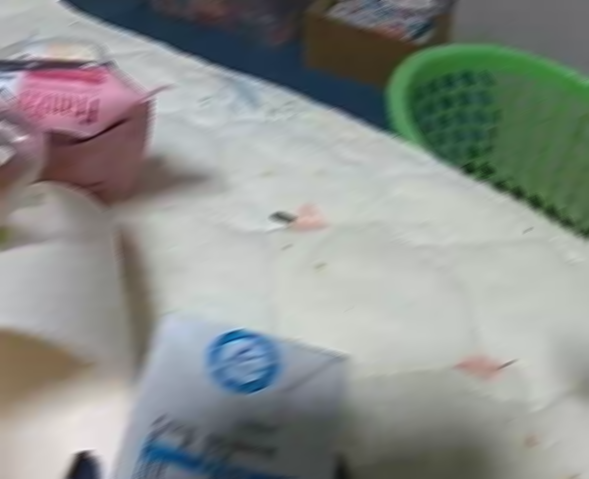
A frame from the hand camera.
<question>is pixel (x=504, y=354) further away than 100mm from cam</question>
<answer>Yes.</answer>
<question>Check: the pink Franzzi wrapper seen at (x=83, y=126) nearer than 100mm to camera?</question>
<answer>No.</answer>
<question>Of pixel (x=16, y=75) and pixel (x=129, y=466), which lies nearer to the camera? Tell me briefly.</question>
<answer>Should be pixel (x=129, y=466).</answer>
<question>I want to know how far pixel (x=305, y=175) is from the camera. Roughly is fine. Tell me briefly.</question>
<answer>About 255mm.</answer>
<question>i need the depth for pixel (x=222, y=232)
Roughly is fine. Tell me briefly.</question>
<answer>Around 227mm.</answer>
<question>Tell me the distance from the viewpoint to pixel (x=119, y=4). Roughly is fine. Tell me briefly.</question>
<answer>Estimated at 1162mm.</answer>
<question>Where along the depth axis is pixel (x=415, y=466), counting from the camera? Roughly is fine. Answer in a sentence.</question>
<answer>The depth is 161mm.</answer>
